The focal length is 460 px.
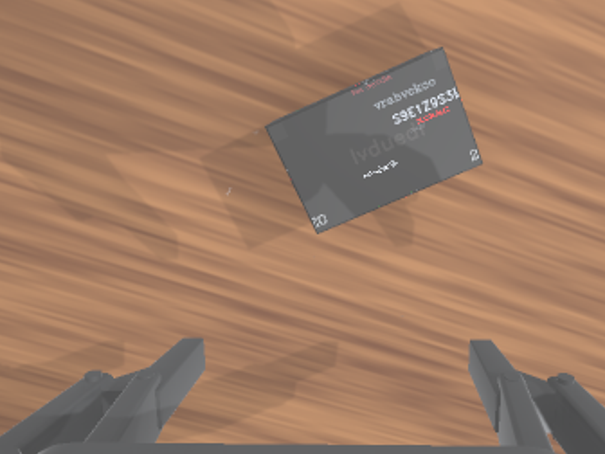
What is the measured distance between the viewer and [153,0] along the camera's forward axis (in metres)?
0.179

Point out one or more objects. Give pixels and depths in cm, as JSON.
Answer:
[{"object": "box", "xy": [377, 141], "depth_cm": 15.9}]

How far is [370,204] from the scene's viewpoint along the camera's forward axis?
6.54 inches

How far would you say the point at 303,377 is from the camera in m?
0.223

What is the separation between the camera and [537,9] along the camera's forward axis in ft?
0.548

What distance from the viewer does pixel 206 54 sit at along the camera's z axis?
183mm

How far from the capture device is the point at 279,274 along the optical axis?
20.8 cm

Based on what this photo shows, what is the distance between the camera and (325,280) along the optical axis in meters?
0.207

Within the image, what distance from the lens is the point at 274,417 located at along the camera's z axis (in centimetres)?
23.1
